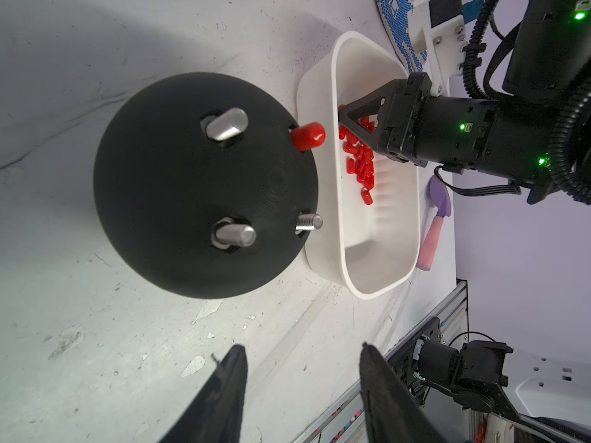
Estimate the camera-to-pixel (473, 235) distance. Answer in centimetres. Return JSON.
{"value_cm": 62.7}

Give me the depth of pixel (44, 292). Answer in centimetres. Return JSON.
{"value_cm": 15.3}

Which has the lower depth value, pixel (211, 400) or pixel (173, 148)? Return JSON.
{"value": "pixel (211, 400)"}

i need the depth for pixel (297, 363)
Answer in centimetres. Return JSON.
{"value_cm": 27.8}

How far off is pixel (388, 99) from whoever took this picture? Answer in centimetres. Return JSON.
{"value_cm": 23.3}

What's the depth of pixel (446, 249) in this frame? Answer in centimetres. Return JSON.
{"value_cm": 56.5}

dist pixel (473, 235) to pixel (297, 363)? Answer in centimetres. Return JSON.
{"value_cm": 58.9}

